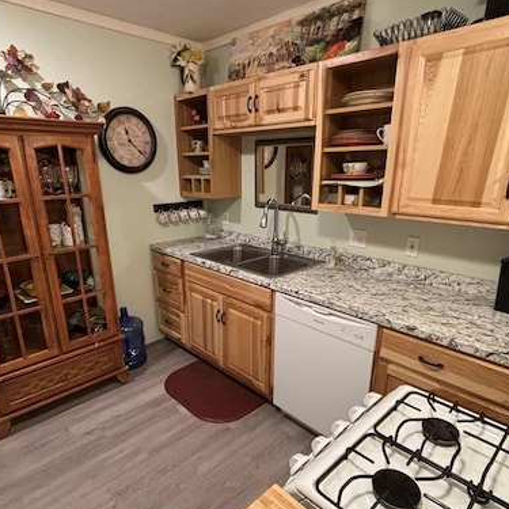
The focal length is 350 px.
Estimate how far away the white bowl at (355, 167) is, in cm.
188.0
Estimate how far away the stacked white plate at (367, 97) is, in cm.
174.8
